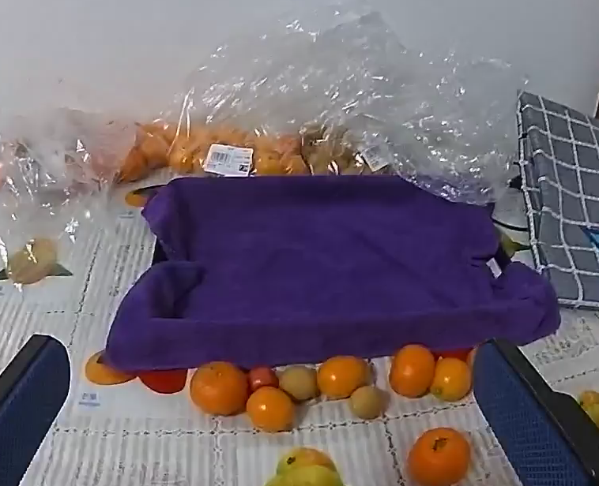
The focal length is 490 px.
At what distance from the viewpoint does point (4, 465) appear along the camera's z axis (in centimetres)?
7.3

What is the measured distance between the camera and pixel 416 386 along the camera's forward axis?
1.125ft

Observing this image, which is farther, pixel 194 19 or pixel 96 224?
pixel 194 19

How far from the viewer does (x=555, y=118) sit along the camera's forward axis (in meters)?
0.574

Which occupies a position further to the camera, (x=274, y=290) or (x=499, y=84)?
(x=499, y=84)

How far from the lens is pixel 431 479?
286mm

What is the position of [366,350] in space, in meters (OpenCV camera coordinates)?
(0.054, 0.087, 0.382)

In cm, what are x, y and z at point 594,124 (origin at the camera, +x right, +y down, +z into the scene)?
(42.2, -15.8, 58.2)

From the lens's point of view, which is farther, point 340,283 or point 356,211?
point 356,211

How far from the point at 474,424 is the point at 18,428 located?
1.099ft

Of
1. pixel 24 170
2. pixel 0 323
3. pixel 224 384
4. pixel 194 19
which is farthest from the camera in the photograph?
pixel 194 19

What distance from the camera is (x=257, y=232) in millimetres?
500

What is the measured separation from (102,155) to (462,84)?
42.2 cm

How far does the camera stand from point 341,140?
57.1 cm

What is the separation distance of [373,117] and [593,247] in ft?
0.985

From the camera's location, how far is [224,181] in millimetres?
516

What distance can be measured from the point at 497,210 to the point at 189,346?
0.392 m

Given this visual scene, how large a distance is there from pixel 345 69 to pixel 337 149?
0.106 m

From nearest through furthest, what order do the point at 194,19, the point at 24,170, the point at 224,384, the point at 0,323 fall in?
the point at 224,384 → the point at 0,323 → the point at 24,170 → the point at 194,19

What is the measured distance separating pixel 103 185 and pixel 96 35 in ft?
0.724

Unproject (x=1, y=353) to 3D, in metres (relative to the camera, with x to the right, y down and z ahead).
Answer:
(-0.255, 0.102, 0.355)

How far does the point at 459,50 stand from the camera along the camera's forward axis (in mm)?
640

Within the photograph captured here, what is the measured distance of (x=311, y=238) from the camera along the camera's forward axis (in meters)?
0.497
